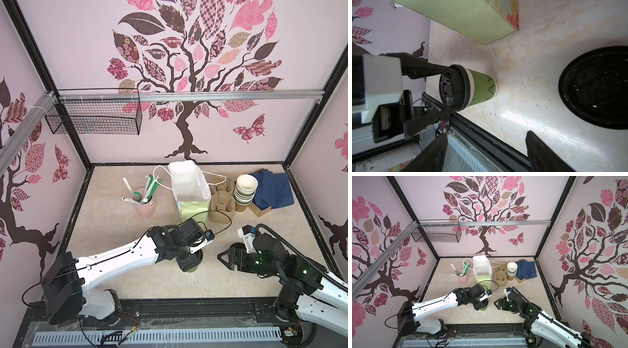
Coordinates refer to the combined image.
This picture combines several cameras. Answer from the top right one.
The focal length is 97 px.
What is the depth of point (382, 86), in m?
0.07
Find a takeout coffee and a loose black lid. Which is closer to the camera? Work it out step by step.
Takeout coffee: at (480, 89), depth ≈ 19.6 cm
Loose black lid: at (597, 89), depth ≈ 13.0 cm
Comparison: 13.0 < 19.6
Closer: loose black lid
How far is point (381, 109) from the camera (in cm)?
12.3
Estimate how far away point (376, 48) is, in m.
0.51
